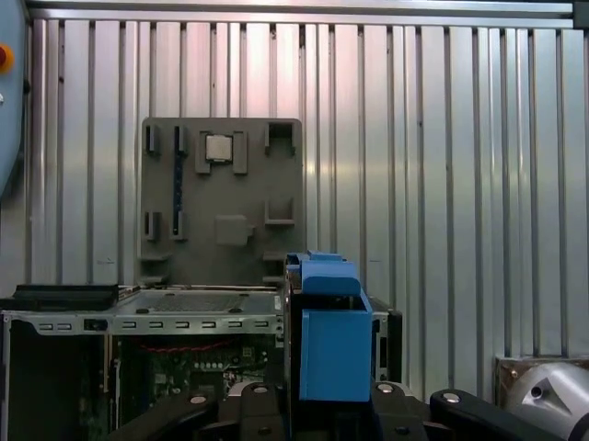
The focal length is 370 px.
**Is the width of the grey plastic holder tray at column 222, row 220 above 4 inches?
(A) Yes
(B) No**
A

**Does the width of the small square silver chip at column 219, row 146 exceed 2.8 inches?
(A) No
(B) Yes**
A

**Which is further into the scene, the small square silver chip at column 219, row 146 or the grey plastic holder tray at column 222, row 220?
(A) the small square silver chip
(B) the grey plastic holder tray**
A

